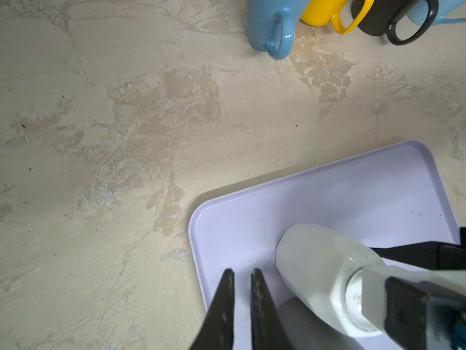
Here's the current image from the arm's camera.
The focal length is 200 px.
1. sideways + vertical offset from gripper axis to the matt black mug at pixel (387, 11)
right by 8.4 inches and up by 6.1 inches
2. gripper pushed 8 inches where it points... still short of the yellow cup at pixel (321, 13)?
yes
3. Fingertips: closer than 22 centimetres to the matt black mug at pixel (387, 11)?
no
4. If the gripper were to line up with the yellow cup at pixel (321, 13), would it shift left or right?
right
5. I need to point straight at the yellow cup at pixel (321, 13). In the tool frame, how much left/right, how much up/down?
right by 4.3 inches and up by 5.9 inches
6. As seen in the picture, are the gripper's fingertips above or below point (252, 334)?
above
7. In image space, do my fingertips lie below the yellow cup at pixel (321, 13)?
yes
